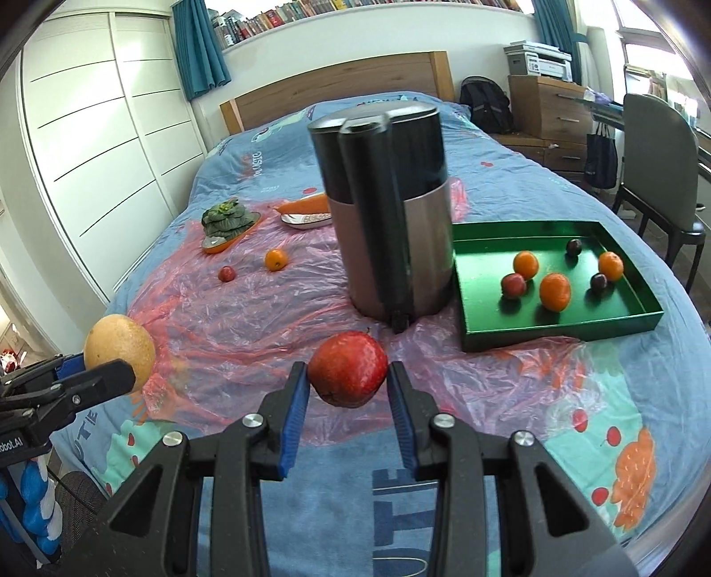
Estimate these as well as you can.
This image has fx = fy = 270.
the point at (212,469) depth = 2.5 inches
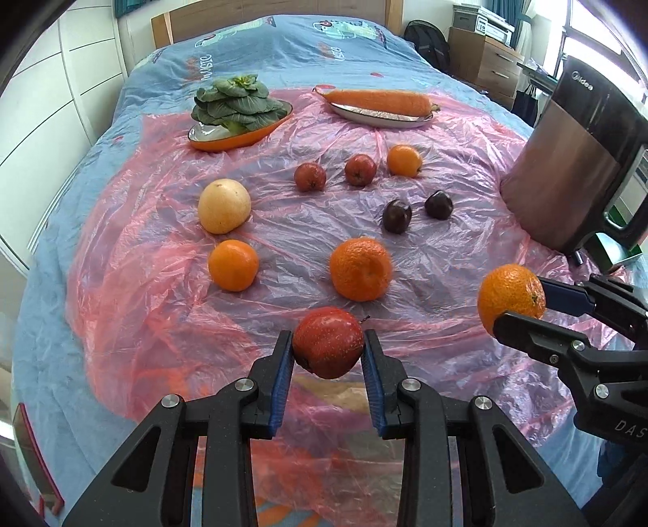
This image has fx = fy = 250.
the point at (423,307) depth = 6.7 inches
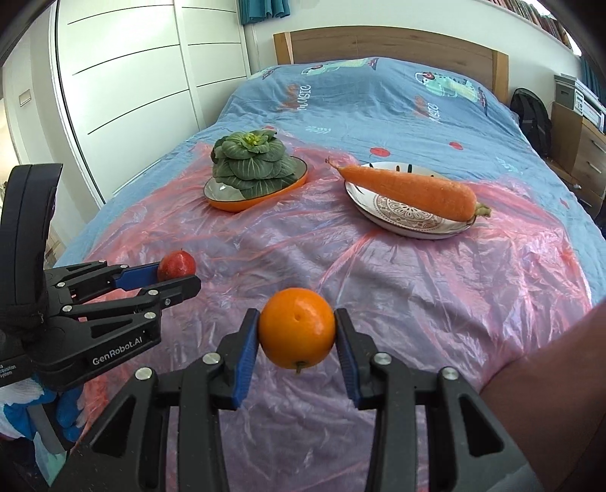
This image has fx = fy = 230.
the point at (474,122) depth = 24.4 inches
